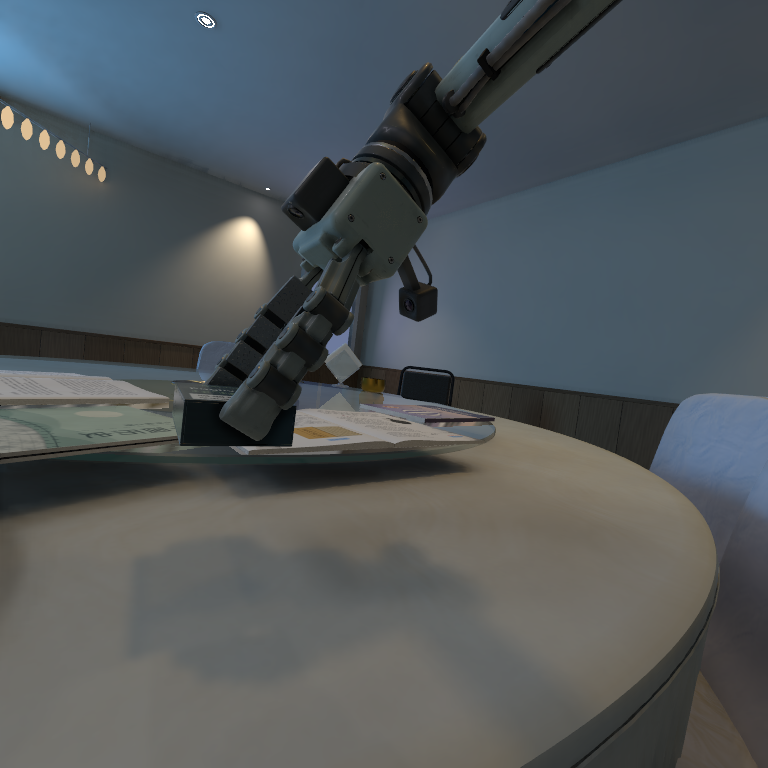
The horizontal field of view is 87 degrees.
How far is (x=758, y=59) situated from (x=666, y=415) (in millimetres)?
1896

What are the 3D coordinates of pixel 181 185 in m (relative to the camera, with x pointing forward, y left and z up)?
(3.869, 1.951, 1.913)

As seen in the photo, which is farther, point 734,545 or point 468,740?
point 734,545

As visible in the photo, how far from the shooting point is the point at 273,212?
444.4 cm

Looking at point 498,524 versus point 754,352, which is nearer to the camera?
point 498,524

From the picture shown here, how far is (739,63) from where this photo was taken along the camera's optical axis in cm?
199.0

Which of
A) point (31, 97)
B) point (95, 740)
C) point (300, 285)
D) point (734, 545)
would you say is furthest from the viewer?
point (31, 97)

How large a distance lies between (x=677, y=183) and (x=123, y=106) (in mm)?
3974

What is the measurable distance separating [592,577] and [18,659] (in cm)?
33.7

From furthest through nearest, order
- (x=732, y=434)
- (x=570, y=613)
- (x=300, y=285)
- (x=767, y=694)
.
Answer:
(x=732, y=434) → (x=767, y=694) → (x=300, y=285) → (x=570, y=613)

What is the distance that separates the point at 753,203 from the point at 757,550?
8.672 ft

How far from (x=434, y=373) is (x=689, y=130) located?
267.5 cm

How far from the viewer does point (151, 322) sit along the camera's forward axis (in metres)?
3.84

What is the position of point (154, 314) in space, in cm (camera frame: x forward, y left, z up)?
(384.6, 219.8, 66.6)

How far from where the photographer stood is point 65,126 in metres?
3.31

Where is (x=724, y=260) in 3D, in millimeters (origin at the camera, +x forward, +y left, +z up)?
(2430, -2060, 747)

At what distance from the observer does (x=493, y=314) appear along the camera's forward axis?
146.73 inches

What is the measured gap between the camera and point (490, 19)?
1.91m

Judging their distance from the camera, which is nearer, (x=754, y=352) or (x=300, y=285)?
(x=300, y=285)

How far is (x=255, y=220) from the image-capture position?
4333 mm

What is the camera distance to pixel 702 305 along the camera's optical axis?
8.199 feet

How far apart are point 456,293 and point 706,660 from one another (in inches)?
146.48

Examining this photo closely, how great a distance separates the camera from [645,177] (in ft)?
9.19
